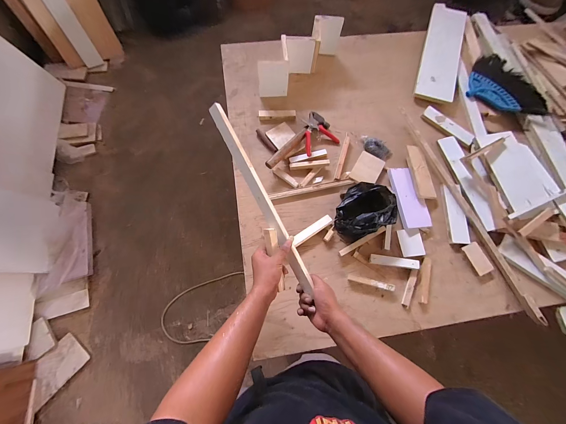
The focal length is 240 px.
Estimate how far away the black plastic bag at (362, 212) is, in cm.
78.9
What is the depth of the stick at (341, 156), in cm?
89.0
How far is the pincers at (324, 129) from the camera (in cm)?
90.8
